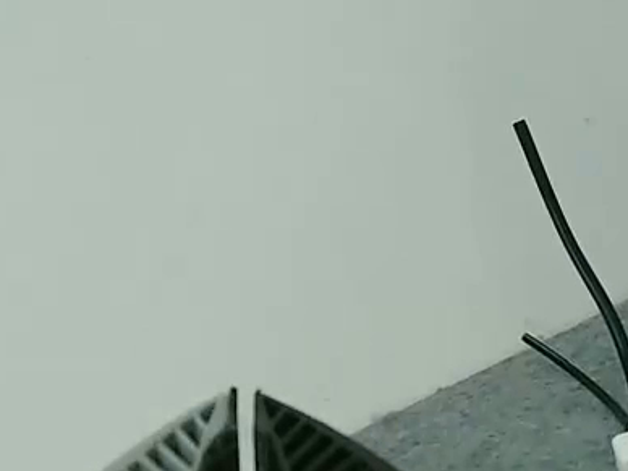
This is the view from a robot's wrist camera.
point 201,151 depth (from camera) (centimeters) = 45.5
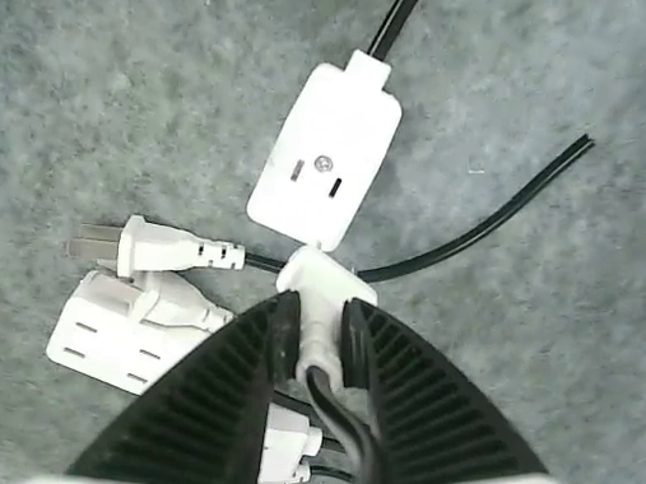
point 273,204 depth (from camera) (centimeters) = 16.4
